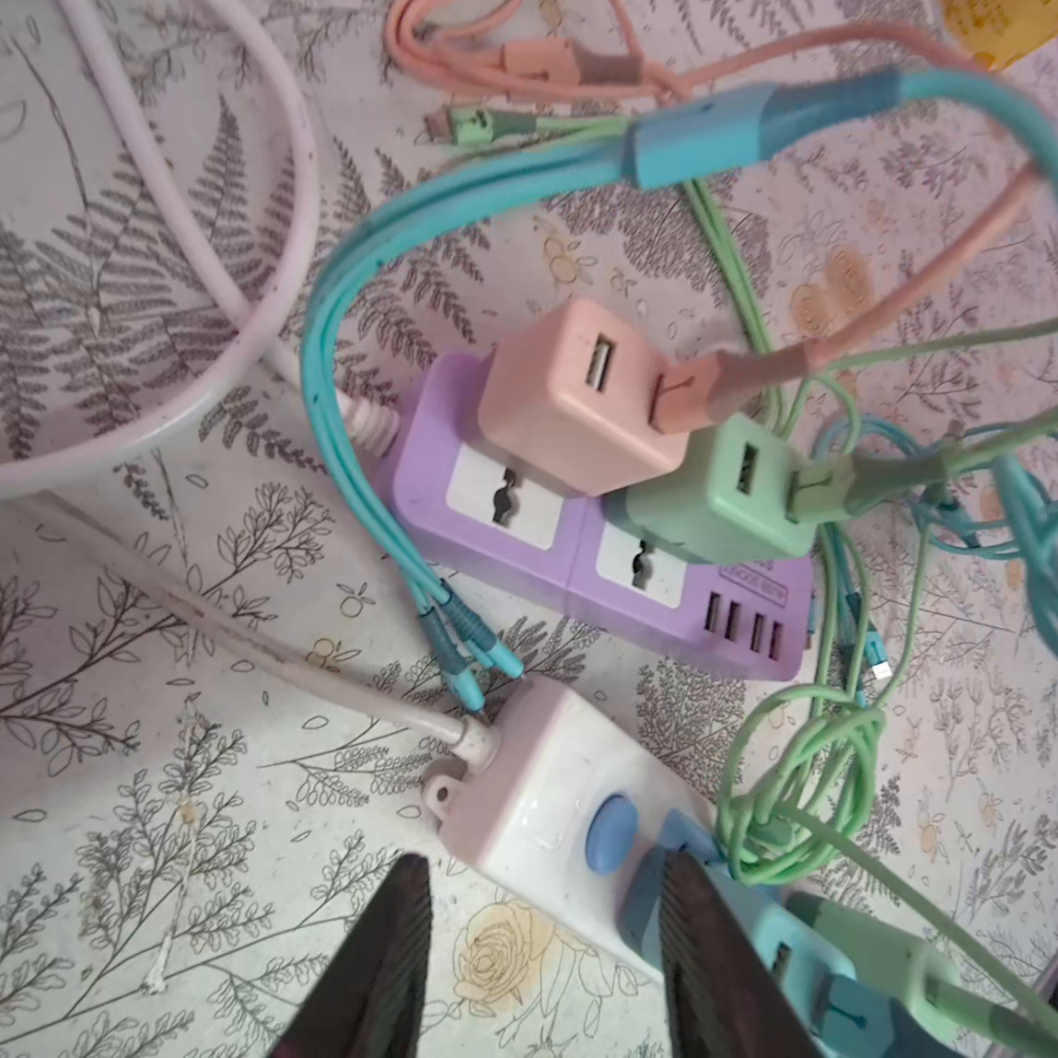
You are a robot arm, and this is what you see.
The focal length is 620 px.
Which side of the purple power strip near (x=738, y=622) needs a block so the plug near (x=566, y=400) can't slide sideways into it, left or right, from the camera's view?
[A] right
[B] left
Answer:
B
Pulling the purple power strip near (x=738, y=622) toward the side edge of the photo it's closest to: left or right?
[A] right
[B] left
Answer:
A
